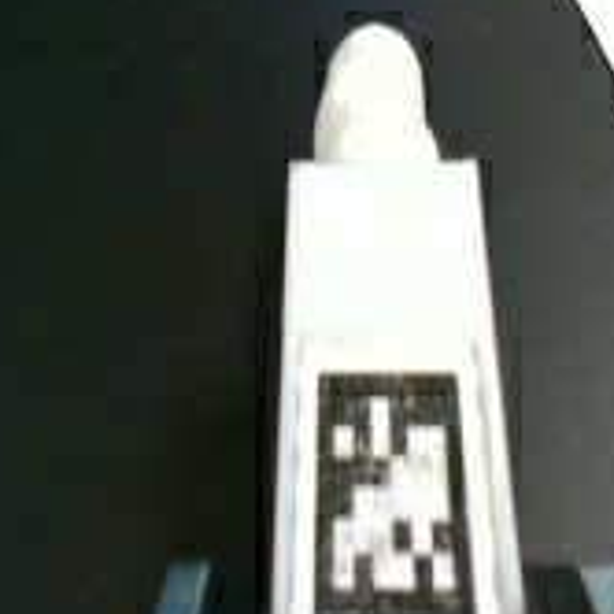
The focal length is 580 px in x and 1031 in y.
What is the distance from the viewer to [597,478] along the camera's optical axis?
110 millimetres

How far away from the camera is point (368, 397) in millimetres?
75

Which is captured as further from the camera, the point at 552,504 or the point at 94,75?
the point at 94,75

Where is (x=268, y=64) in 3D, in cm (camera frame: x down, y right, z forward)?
(-3.5, -1.0, 14.9)

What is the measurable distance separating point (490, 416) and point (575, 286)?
64 millimetres

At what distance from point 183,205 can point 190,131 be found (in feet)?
0.043

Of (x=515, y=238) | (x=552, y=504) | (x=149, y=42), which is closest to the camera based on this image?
(x=552, y=504)

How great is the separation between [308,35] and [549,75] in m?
0.063

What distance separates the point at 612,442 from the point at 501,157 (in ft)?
0.152

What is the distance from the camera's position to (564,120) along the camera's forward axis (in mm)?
143

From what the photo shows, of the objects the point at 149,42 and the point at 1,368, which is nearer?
the point at 1,368

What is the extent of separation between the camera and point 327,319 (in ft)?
0.261

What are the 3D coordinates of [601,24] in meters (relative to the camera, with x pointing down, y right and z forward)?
(-0.044, 0.081, 0.156)

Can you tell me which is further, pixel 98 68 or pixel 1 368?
pixel 98 68

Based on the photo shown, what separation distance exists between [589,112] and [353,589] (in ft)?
0.370

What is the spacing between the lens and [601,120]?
14.3 centimetres

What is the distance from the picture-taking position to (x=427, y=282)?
0.266 ft

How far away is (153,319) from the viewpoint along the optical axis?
0.403 feet

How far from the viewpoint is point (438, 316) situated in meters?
0.079

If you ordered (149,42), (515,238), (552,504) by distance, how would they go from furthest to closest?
(149,42) > (515,238) > (552,504)

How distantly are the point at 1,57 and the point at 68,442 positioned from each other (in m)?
0.067

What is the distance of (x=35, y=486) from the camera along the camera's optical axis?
0.111 m

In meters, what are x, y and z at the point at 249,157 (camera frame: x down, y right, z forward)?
(-0.020, -0.013, 0.138)
